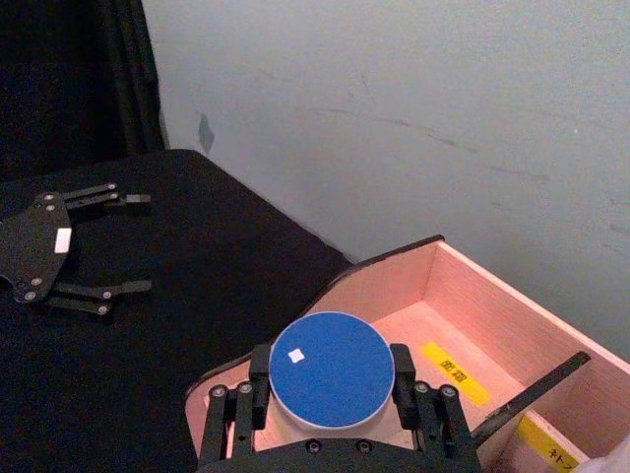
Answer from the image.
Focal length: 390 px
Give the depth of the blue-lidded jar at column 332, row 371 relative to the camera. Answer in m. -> Looks like 0.141 meters.
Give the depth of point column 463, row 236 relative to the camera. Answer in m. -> Looks like 0.338 meters.
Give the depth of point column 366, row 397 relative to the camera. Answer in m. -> Looks like 0.134 meters.
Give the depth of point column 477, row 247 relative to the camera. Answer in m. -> Looks like 0.330 meters.
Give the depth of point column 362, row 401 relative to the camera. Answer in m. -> Looks like 0.133 meters.
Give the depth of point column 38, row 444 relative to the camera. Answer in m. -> Looks like 0.279 meters.
